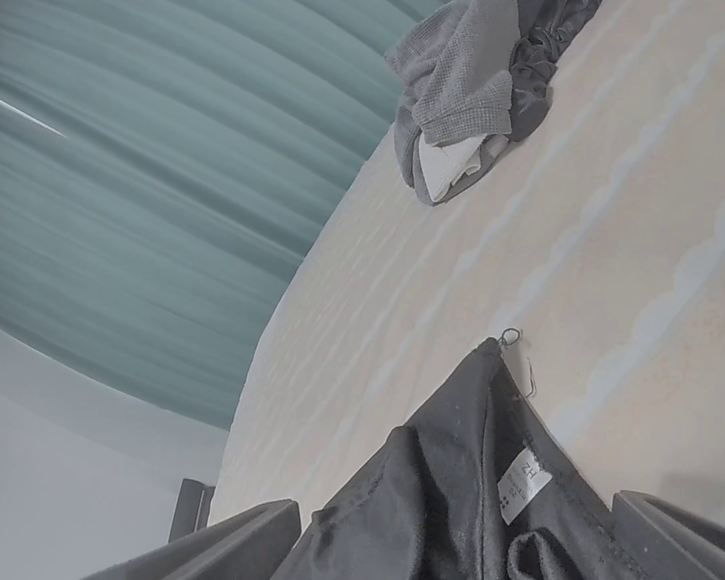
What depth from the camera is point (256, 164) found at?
156.7 centimetres

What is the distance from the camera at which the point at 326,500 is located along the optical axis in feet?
0.943

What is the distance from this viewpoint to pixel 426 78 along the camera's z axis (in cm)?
31.8

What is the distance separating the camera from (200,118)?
1.449 metres

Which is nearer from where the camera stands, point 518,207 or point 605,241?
point 605,241

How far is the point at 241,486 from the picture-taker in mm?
678

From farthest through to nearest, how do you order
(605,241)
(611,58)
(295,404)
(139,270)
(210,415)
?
(210,415) → (139,270) → (295,404) → (611,58) → (605,241)

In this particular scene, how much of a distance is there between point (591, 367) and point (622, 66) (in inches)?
9.29

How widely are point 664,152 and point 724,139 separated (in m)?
0.032

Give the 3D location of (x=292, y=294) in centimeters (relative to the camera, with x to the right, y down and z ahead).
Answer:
(-24.9, 1.6, 124.6)

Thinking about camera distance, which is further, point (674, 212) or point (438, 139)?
point (438, 139)

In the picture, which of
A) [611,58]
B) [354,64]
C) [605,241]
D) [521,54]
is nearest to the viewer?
[605,241]

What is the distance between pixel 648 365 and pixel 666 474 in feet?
0.137

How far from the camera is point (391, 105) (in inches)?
55.91

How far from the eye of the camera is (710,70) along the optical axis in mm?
114

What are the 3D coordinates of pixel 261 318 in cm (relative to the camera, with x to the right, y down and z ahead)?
(-58.5, 15.8, 201.5)

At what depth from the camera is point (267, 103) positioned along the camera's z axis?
4.679ft

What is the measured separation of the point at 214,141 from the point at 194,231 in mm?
460

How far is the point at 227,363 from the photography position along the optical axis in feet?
7.206

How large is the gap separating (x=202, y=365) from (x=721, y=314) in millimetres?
2474

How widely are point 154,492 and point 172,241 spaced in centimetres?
177.5

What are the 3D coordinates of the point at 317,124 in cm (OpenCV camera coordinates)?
(-21.8, -71.8, 147.4)

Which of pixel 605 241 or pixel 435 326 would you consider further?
pixel 435 326
